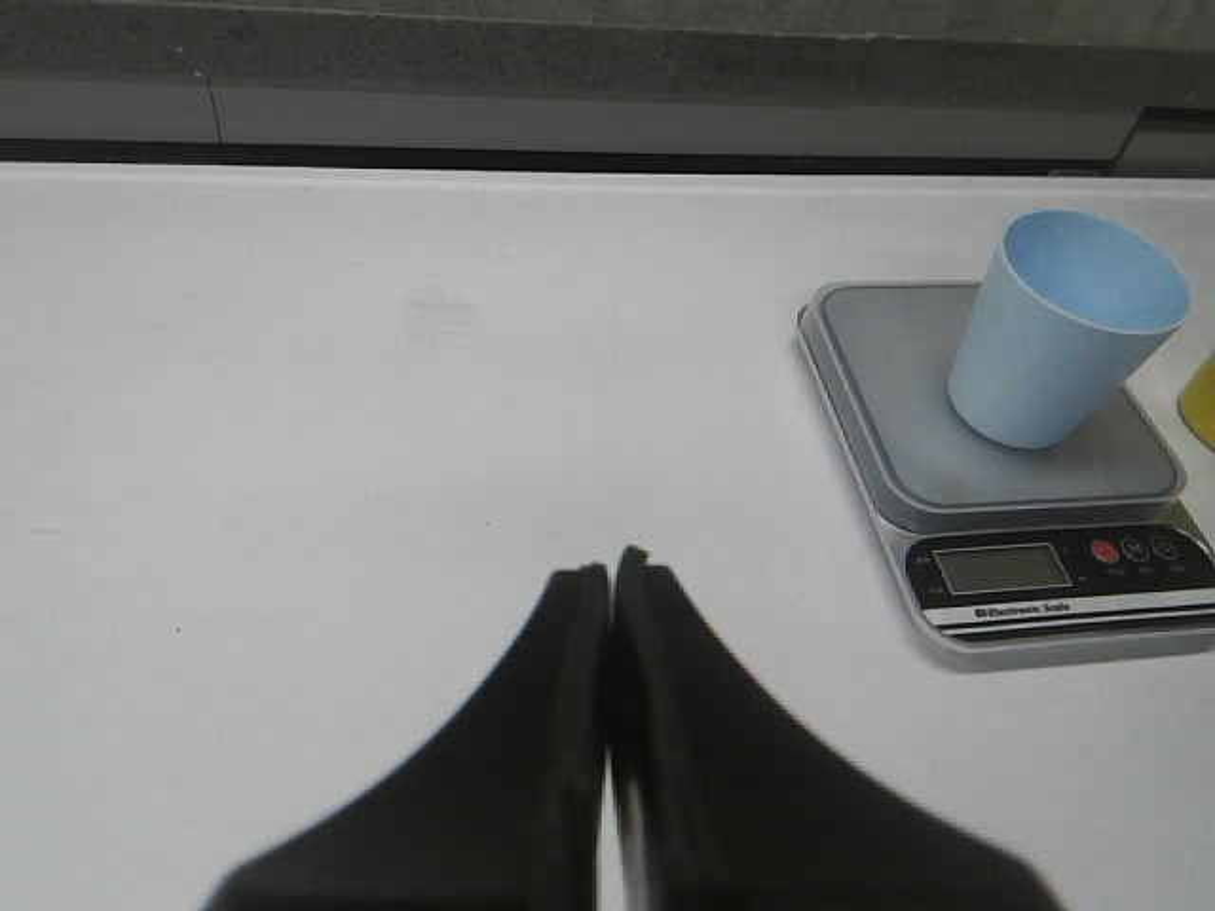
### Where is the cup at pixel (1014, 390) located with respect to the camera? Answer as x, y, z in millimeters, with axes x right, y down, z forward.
167, -10, 386

